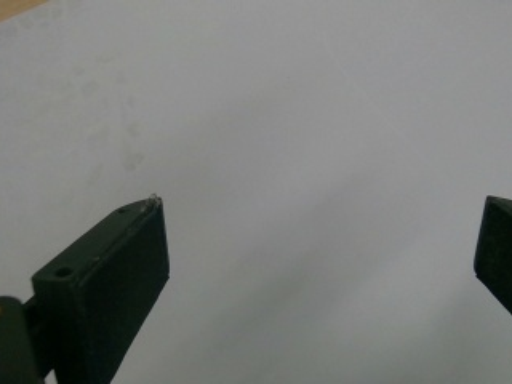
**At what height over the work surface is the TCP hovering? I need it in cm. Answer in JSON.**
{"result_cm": 5.6}

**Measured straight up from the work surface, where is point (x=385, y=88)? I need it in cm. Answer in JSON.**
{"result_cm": 0.0}

